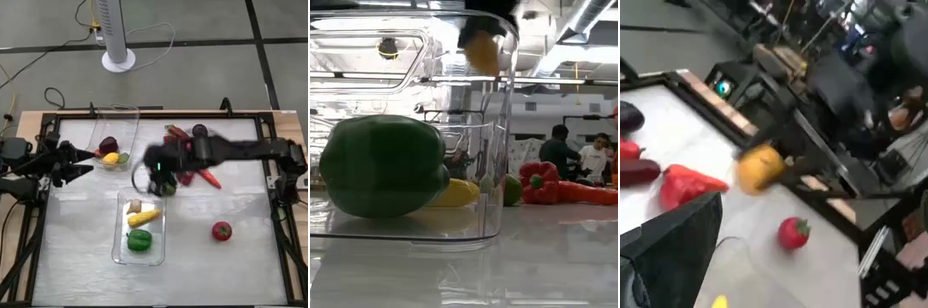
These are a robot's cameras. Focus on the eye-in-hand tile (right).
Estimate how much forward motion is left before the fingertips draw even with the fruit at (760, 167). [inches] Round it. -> 7 inches.
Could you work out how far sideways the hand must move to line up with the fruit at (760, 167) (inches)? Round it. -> Left 2 inches.
